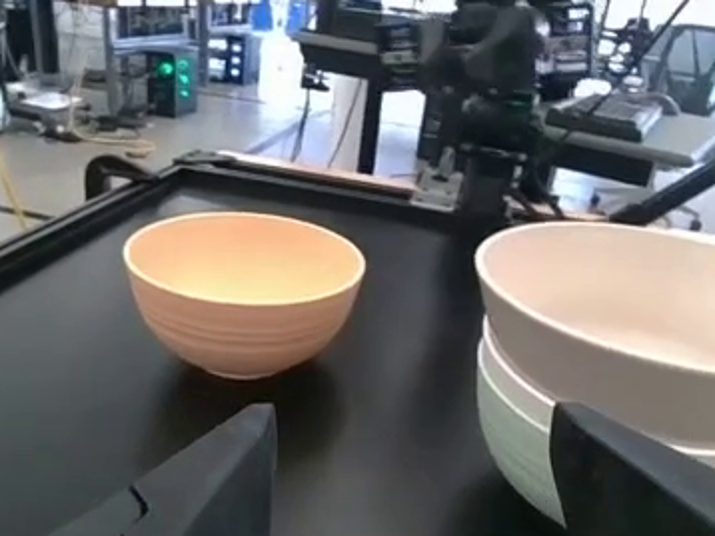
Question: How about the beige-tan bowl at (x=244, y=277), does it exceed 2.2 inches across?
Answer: Yes.

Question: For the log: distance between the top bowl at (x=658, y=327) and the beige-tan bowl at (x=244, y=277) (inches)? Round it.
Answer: 11

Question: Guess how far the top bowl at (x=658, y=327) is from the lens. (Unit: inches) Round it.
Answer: 14

